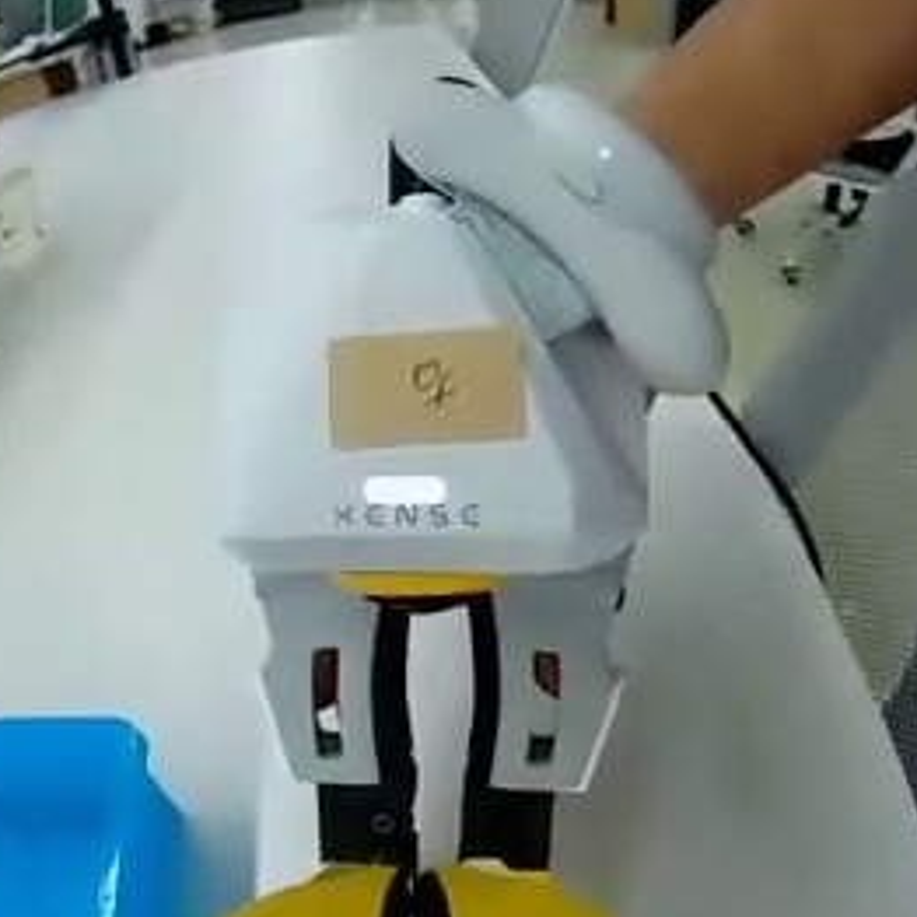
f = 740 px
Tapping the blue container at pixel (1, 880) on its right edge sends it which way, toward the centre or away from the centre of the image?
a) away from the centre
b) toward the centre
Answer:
a
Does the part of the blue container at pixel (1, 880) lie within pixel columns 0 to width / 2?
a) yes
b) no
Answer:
a
